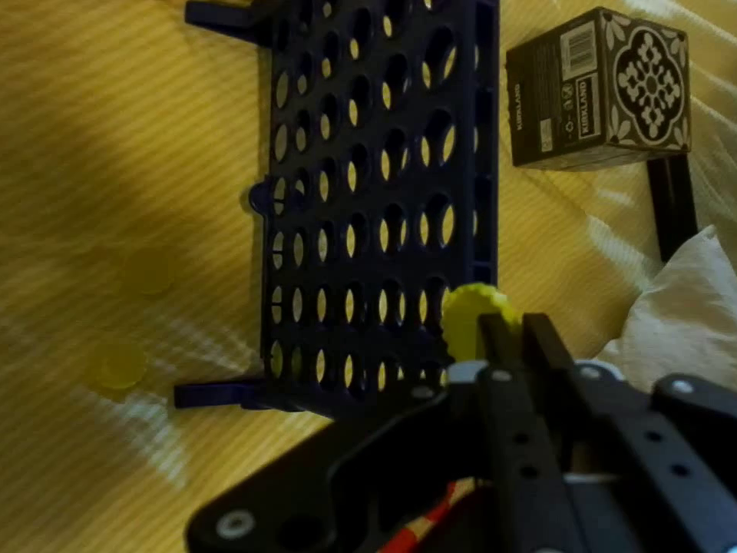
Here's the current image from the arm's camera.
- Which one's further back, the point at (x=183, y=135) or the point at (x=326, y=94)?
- I'd go with the point at (x=183, y=135).
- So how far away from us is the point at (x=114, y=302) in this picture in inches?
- That's 14.6 inches.
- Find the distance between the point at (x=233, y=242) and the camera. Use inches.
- Close to 16.0 inches.
